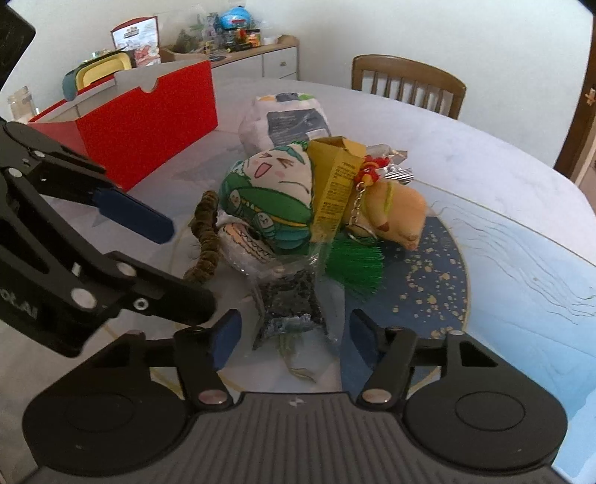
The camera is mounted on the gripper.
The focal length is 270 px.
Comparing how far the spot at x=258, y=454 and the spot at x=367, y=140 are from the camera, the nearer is the spot at x=258, y=454.
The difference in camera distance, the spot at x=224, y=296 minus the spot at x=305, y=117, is -12 centimeters.
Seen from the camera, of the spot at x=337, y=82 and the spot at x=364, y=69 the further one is the spot at x=337, y=82.
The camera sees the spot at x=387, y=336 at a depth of 9 centimeters.
